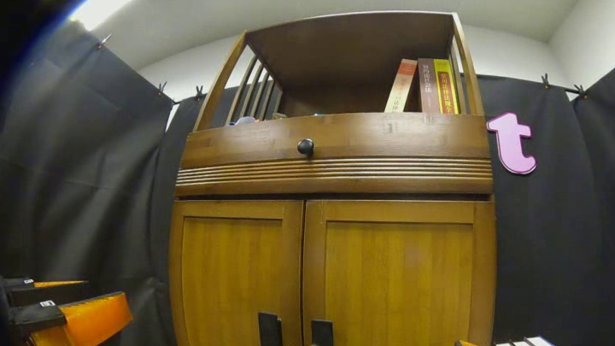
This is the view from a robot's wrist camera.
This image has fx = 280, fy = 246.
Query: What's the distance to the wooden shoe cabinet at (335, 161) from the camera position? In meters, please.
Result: Roughly 0.447 meters.
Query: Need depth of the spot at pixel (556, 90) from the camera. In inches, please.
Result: Roughly 33.5 inches.
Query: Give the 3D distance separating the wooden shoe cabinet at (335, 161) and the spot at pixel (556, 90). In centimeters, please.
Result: Roughly 125.6 centimeters.
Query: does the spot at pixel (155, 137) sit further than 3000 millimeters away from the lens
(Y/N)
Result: N.
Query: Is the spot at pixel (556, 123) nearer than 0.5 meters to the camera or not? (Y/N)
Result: N.
